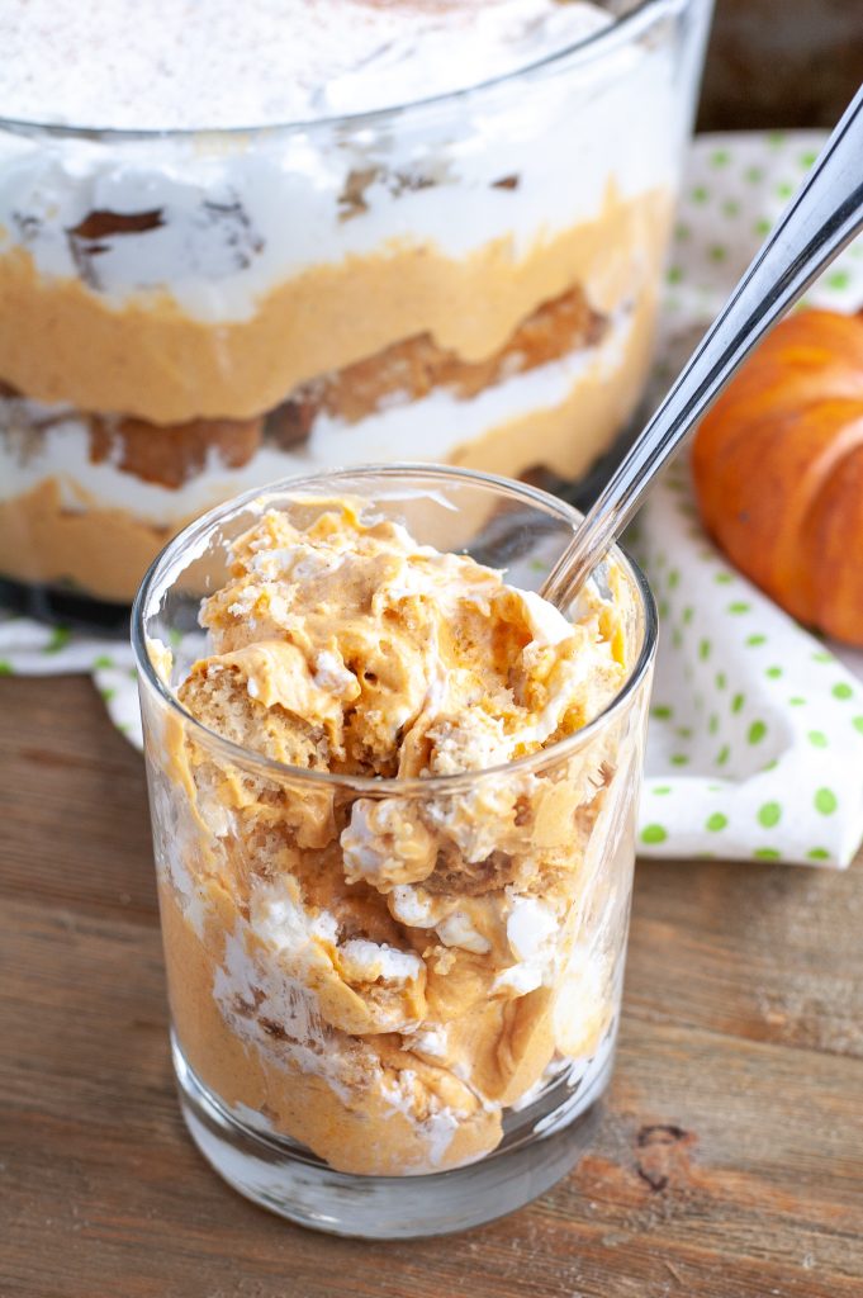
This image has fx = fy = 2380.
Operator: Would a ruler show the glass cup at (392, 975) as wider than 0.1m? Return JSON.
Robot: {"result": false}
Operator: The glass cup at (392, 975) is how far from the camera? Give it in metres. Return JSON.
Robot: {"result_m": 0.368}
